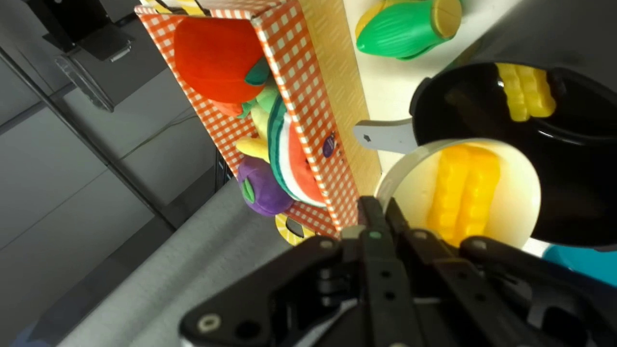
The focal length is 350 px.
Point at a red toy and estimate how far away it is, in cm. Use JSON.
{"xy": [214, 58], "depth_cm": 27.3}
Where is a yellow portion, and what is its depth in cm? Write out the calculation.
Position in the image: (465, 193)
Edge pixels: (435, 190), (492, 202)
Size in the image = sqrt((492 - 435)^2 + (202 - 190)^2) = 58 px
True size: about 2.9 cm
Distance = focal length * true size / size in the image = 350 * 2.9 / 58 = 17.5 cm
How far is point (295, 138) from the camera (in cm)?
30.5
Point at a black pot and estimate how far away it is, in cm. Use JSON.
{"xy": [573, 185], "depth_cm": 20.9}
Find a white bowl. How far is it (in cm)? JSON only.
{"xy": [520, 193], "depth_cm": 17.3}
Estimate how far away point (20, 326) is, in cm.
224.5
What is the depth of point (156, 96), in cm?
234.8
